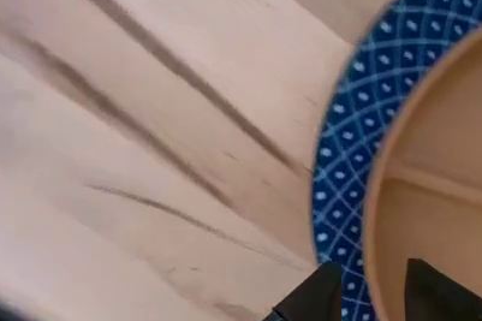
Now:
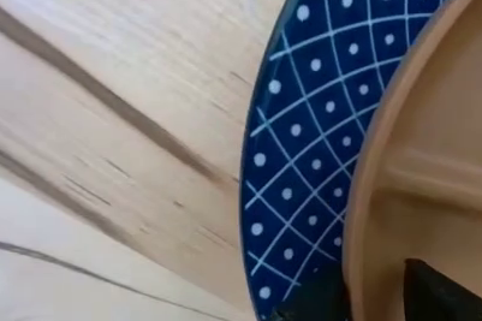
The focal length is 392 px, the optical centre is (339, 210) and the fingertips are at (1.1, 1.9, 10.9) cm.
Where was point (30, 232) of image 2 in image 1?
[168, 194]
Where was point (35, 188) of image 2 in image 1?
[176, 166]
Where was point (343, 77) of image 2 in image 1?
[378, 103]
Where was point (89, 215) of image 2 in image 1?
[209, 188]
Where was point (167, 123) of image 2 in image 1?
[263, 128]
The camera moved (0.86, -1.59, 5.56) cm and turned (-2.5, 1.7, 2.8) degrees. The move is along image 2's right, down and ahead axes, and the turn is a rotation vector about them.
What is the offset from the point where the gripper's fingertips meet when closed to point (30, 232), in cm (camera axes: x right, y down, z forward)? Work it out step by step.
Match in image 1: (168, 194)
Lens distortion: small
Without the rotation = (168, 194) rotated by (2.5, -1.7, -2.8) degrees = (153, 185)
Disparity in x = 153 − 30 = 123 px
Pixels from centre = 153 − 339 = -186 px
Depth = (focal length × move right − pixels from centre × move ahead) / disparity = (392 × 0.86 − (-186) × 5.56) / 123 = (337.12 − (-1034.16)) / 123 = 1371.28 / 123 = 11.1 cm
Right of the camera ≈ -8.9 cm
Down from the camera ≈ 0.6 cm
Offset = (right, down, depth) − fingertips = (-8.9, 0.6, 11.1) − (1.1, 1.9, 10.9) = (-10.0, -1.3, 0.2) cm
Between the fingers? no
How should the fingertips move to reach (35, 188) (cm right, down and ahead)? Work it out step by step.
Match in image 1: (176, 166)
Lens distortion: small
Without the rotation = (176, 166) rotated by (2.5, -1.7, -2.8) degrees = (159, 156)
Disparity in x = 159 − 35 = 124 px
Pixels from centre = 159 − 339 = -180 px
Depth = (focal length × move right − pixels from centre × move ahead) / disparity = (392 × 0.86 − (-180) × 5.56) / 124 = (337.12 − (-1000.8)) / 124 = 1337.92 / 124 = 10.8 cm
Right of the camera = (x − centre x) × depth / focal length = (35 − 339) × 10.8 / 392 = -8.4 cm
Down from the camera = (y − centre y) × depth / focal length = (188 − 210) × 10.8 / 392 = -0.6 cm
Offset = (right, down, depth) − fingertips = (-8.4, -0.6, 10.8) − (1.1, 1.9, 10.9) = (-9.5, -2.5, -0.1) cm
Between the fingers? no
